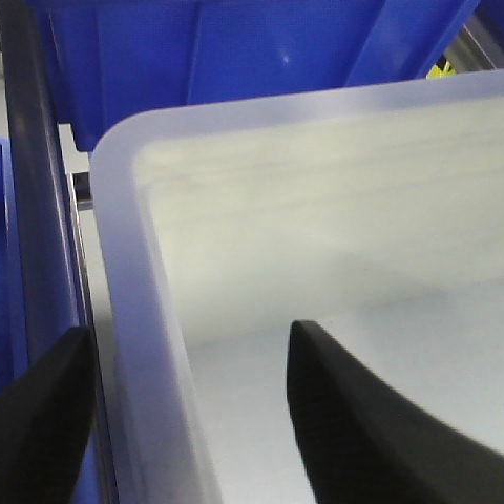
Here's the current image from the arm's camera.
To line the gripper up with the blue bin seen at (x=122, y=58), it should move 44 millimeters to the left and 49 millimeters up.
